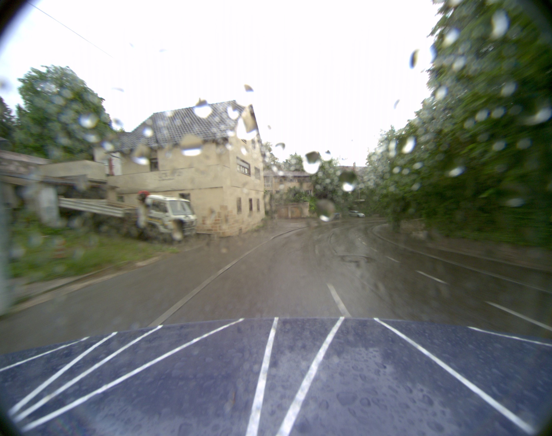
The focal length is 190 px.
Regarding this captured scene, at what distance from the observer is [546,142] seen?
3904 mm

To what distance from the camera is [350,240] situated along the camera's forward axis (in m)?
12.5

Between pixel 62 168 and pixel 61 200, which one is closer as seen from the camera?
pixel 61 200

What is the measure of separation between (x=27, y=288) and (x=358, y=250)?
10.5 meters

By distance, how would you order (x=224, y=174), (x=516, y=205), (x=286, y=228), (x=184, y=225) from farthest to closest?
(x=286, y=228) > (x=224, y=174) > (x=184, y=225) > (x=516, y=205)

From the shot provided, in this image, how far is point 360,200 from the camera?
5340 centimetres

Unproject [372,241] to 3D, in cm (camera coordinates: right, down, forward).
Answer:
(600, 133, 1216)

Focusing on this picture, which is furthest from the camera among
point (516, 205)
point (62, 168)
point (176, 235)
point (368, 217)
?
point (368, 217)

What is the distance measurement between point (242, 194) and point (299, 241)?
6402mm

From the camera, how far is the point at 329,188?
4546cm

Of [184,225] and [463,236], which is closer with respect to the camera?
[463,236]

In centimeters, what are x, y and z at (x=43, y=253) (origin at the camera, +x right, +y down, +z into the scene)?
(-760, 107, 630)

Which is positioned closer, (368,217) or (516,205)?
(516,205)

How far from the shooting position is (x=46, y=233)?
9.25 m

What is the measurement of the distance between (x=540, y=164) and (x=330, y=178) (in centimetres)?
4226

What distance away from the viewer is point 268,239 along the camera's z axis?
12.9m

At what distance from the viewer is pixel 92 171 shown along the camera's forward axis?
13.4m

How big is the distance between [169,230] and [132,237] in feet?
10.4

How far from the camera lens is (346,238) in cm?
1319

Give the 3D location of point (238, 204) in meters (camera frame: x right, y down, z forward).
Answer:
(-3.07, -1.22, 15.29)

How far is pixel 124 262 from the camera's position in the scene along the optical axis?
6079mm

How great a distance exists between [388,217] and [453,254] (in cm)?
1032

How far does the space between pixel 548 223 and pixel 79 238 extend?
15.9m
